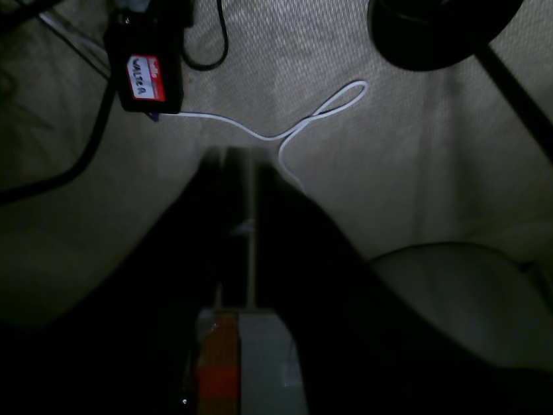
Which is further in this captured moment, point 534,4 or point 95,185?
point 95,185

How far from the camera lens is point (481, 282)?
107.3 centimetres

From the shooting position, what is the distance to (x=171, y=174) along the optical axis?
0.849m

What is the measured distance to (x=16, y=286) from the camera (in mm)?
1256

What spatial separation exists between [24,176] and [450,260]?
1.187 m

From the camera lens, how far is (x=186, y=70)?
2.094 feet

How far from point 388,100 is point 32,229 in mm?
994

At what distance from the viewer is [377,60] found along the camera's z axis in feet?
2.150

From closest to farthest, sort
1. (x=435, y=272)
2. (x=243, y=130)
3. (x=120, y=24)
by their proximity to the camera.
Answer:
(x=120, y=24)
(x=243, y=130)
(x=435, y=272)

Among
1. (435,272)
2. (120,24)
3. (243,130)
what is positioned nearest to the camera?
(120,24)

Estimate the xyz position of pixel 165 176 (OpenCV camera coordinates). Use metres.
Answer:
(-0.267, -0.074, 0.851)

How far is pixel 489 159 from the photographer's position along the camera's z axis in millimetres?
885

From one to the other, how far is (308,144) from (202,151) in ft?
0.767

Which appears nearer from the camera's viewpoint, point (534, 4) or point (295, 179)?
point (534, 4)

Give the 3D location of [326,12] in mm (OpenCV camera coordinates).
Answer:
(78, -306, 581)

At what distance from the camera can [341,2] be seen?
570mm

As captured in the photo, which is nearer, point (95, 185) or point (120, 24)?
point (120, 24)

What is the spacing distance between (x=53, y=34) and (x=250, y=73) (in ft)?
1.098

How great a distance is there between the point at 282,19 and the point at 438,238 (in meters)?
0.846

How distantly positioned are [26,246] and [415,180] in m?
1.142

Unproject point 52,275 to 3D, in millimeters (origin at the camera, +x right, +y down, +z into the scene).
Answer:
(-789, 239, 1208)

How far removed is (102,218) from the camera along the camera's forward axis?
96.7 centimetres

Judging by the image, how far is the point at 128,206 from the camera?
0.937m
